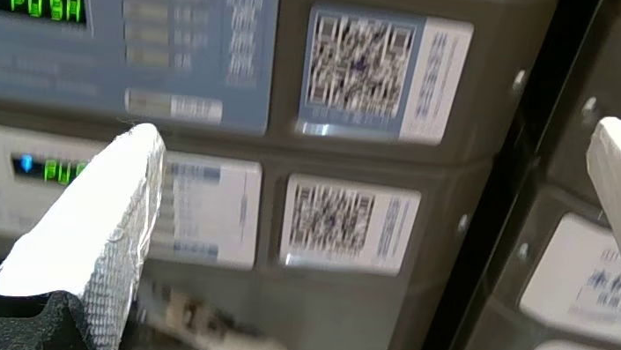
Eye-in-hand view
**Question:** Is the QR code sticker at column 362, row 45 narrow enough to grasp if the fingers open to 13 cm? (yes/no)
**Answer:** yes

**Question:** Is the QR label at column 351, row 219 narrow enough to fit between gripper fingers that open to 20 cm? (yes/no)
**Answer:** yes

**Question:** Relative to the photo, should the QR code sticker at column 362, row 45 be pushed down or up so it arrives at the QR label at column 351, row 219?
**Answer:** down

